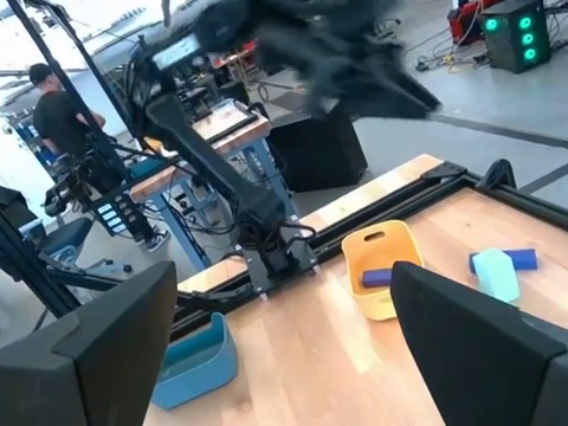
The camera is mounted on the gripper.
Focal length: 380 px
what is the distance from camera to the point at 53,204 minus the distance to the point at 140,370
I need it in mm. Just the number.
Answer:
1627
The point at 481,318 — depth? I need it in mm. Just the number.
Answer:
74
The point at 140,370 is how far from the point at 534,82? I need it in mm. Just the number.
Answer:
3525
Find the depth of the point at 499,234. I need it in mm. Just the number.
Answer:
577
